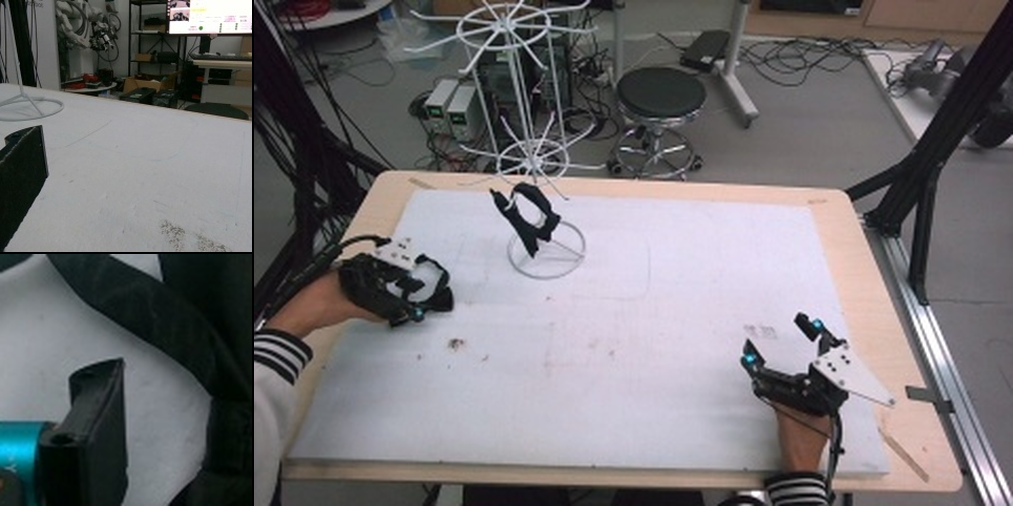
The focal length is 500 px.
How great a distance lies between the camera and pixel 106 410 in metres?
0.084

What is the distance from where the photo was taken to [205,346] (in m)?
0.099

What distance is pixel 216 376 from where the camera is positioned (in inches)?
3.83

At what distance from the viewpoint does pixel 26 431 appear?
82 millimetres

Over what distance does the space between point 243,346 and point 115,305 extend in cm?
3.9

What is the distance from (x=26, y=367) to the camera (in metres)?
0.137

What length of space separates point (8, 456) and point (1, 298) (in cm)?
7.3

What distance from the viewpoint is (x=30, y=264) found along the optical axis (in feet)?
0.463

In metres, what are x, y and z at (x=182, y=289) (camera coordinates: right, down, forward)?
(0.012, -0.019, 0.103)

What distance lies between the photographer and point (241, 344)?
95mm

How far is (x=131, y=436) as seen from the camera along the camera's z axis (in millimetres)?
128

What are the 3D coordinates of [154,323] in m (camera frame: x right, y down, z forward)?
(0.006, -0.012, 0.106)

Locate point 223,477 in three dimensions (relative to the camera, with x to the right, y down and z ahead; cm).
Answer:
(1.9, 1.9, 9.5)

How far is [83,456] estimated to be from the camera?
0.235 ft

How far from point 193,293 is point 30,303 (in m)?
0.055
